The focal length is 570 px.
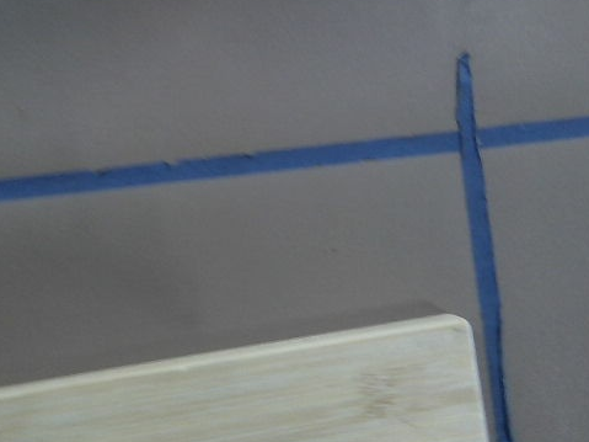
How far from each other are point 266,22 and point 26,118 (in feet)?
0.375

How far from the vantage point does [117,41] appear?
250mm

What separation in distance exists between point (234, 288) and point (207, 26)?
0.387ft

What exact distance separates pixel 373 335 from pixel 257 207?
0.244ft

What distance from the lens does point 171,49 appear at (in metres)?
0.253

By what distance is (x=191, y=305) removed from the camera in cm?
24.7

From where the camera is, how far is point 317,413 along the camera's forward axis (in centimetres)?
23.6

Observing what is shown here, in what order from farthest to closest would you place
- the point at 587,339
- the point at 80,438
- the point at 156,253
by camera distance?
the point at 587,339, the point at 156,253, the point at 80,438

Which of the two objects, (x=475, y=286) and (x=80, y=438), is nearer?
(x=80, y=438)

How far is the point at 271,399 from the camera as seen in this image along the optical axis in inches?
9.21

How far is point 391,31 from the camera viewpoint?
265 millimetres

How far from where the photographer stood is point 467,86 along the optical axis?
268mm

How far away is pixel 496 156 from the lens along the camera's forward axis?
26.8 cm

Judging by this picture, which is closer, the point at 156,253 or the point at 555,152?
the point at 156,253

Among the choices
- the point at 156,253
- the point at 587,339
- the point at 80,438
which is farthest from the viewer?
the point at 587,339

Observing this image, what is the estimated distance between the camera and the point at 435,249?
26.2 cm

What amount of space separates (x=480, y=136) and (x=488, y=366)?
0.345 feet

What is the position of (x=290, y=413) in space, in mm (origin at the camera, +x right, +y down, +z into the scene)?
(-2, 79, 235)

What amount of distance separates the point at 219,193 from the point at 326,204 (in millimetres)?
48

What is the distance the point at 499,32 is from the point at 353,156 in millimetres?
92

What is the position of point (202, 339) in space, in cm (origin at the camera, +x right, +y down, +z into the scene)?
(-4.0, 5.1, 24.7)

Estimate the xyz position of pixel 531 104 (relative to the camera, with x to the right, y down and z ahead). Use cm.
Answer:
(11.1, -5.5, 27.2)

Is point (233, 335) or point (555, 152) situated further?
point (555, 152)
